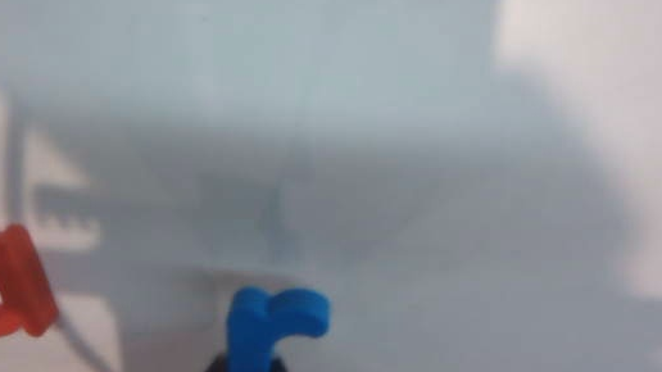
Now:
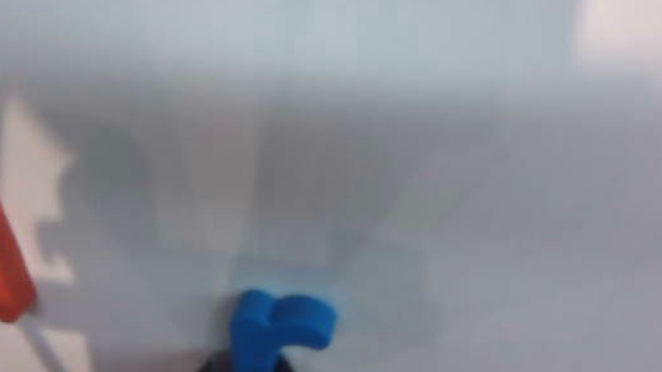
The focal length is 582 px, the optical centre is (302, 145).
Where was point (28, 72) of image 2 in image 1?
[59, 128]
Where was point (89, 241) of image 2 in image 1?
[106, 265]
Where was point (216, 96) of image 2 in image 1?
[212, 144]
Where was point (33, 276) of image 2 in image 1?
[58, 297]
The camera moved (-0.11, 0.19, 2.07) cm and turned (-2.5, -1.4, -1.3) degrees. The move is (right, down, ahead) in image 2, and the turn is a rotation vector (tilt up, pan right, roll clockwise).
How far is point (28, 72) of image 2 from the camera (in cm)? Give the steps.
In image 1: (59, 128)
Lens distortion: small
With the camera's turn undone = (59, 128) rotated by (2.5, 1.4, 1.3) degrees = (76, 98)
Disparity in x = 76 - 28 = 48 px
Pixels from centre = 76 - 302 = -226 px
Depth = (focal length * move right - pixels from centre * move ahead) / disparity = (582 * (-0.11) - (-226) * 2.07) / 48 = (-64.02 - (-467.82)) / 48 = 403.8 / 48 = 8.4 cm
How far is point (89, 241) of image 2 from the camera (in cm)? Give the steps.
In image 1: (106, 265)
Lens distortion: small
With the camera's turn undone = (106, 265) rotated by (2.5, 1.4, 1.3) degrees = (121, 234)
Disparity in x = 121 - 89 = 32 px
Pixels from centre = 121 - 302 = -181 px
Depth = (focal length * move right - pixels from centre * move ahead) / disparity = (582 * (-0.11) - (-181) * 2.07) / 32 = (-64.02 - (-374.67)) / 32 = 310.65 / 32 = 9.7 cm
